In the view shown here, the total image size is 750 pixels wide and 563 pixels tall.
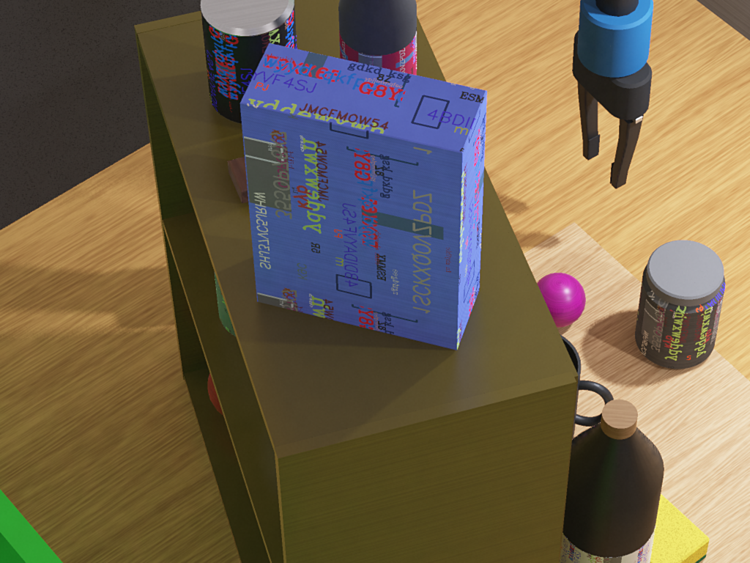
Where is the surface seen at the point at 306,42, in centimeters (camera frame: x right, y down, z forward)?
(-5.8, -20.1, 185.0)

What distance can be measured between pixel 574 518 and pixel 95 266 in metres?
0.680

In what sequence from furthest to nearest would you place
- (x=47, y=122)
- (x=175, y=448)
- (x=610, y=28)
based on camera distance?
1. (x=47, y=122)
2. (x=175, y=448)
3. (x=610, y=28)

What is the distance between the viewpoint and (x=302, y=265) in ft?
5.325

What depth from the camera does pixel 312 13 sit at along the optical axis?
1.872 m

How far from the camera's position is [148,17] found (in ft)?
11.481

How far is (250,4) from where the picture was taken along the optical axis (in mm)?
1722

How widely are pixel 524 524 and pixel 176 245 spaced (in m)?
0.465

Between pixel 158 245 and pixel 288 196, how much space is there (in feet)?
2.664

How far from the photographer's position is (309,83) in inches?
59.59

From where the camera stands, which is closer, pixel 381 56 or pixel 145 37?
pixel 381 56

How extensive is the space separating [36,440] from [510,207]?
0.575m

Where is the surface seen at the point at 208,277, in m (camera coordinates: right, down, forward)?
(-0.152, -0.004, 2.004)

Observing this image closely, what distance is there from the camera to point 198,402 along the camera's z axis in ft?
7.265

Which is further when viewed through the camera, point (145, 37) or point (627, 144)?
point (627, 144)

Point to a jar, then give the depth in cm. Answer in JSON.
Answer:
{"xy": [680, 304], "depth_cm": 216.2}

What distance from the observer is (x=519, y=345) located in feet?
5.403

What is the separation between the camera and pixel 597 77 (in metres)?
2.138

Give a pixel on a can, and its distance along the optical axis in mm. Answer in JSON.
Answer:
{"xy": [241, 45], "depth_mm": 1714}
